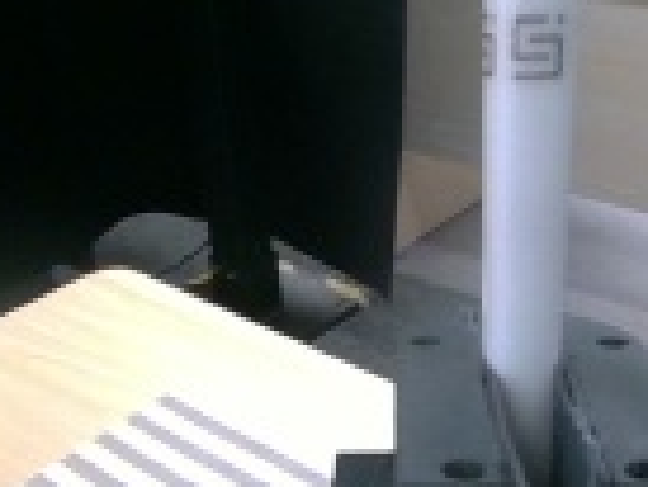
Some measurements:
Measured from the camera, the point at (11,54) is 5 feet away.
